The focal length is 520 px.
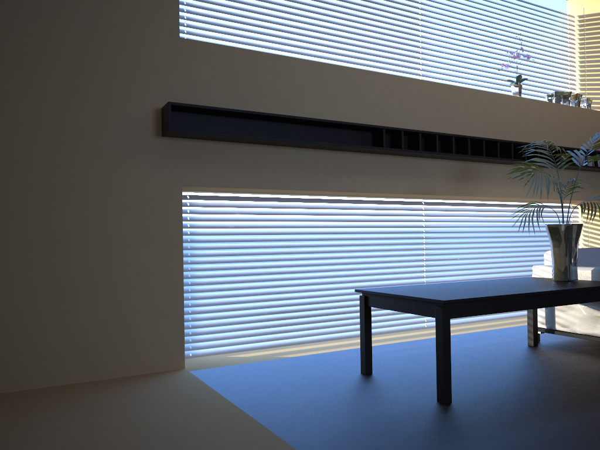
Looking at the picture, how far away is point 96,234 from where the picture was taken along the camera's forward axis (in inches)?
145

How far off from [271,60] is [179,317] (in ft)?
7.36

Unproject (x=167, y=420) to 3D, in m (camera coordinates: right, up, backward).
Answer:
(-0.72, -0.98, -2.81)

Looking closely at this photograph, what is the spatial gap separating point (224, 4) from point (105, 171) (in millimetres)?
1908

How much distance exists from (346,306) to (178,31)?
2869 millimetres

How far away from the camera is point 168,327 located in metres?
3.91

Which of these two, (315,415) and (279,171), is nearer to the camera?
(315,415)

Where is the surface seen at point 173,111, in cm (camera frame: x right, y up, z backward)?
(-95, 96, -392)

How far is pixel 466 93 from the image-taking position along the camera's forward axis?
543 cm

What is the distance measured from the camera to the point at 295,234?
4824 mm

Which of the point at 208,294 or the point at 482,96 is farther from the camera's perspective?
the point at 482,96

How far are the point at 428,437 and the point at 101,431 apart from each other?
164 centimetres

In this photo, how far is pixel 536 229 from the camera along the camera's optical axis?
6480 mm

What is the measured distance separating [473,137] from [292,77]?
198 cm

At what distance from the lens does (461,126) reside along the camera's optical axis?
539 centimetres

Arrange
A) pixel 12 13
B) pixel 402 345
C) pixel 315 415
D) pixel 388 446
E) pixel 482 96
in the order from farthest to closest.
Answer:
pixel 482 96 → pixel 402 345 → pixel 12 13 → pixel 315 415 → pixel 388 446

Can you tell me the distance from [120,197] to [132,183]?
138 mm

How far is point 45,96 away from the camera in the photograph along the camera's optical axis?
139 inches

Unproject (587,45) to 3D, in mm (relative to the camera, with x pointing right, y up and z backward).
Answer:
(3751, 2523, -6779)

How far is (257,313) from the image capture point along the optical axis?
183 inches

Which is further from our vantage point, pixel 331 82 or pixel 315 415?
pixel 331 82

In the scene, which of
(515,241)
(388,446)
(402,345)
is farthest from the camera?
(515,241)

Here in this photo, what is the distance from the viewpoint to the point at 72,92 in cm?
361
